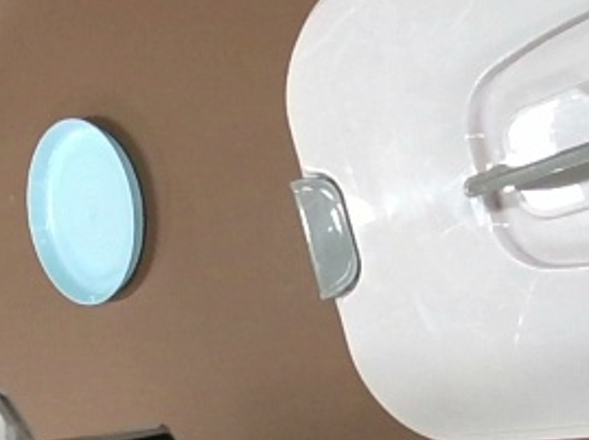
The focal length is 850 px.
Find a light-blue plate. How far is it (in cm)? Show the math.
Position in the image: (82, 189)
Opposite edges: (85, 121), (85, 303)
Size in pixels = 303 − 121 = 182 px
True size ≈ 18.2 cm
Depth = focal length × true size / size in pixels = 850 × 18.2 / 182 = 85.0 cm
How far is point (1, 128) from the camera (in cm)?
96.1
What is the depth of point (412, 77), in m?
0.394
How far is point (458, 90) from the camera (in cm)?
37.9
